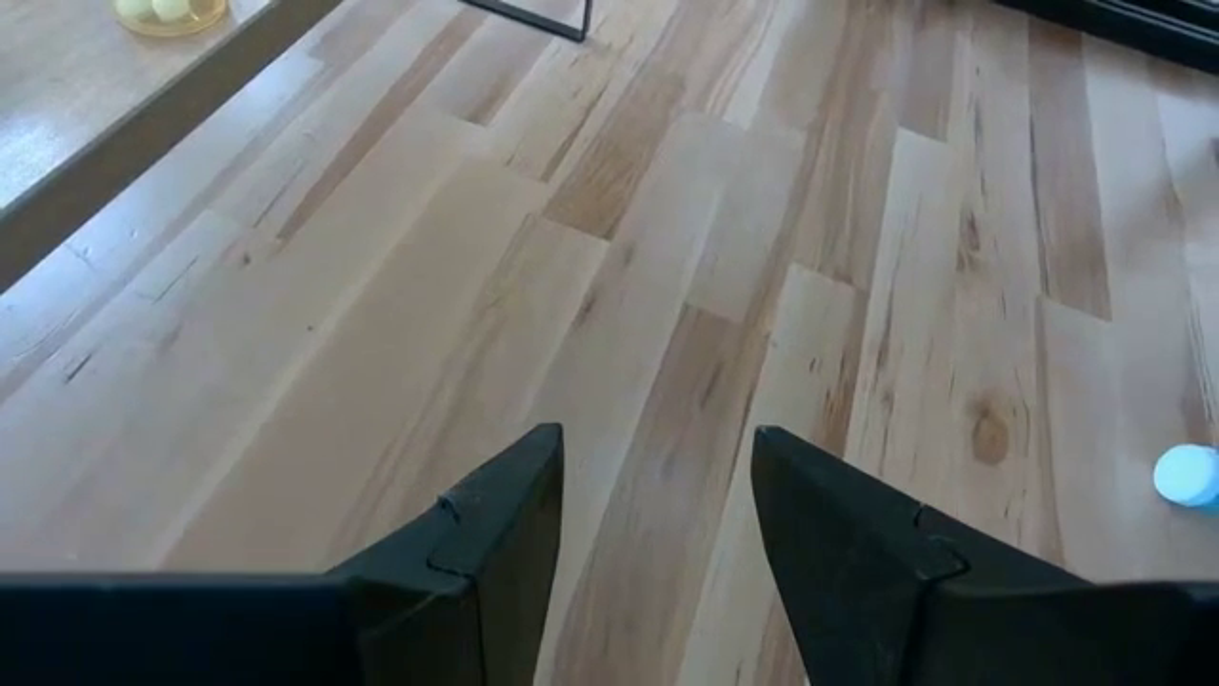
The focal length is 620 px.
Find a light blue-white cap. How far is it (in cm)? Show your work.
Location: (1187, 467)
Endpoints: (1185, 444), (1185, 505)
Size in pixels = 505 - 444 = 61 px
Physical size ≈ 2.6 cm
Depth = focal length * physical size / size in pixels = 620 * 2.6 / 61 = 26.4 cm
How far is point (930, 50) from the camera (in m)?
0.436
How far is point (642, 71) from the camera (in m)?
0.378
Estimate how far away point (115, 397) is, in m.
0.232
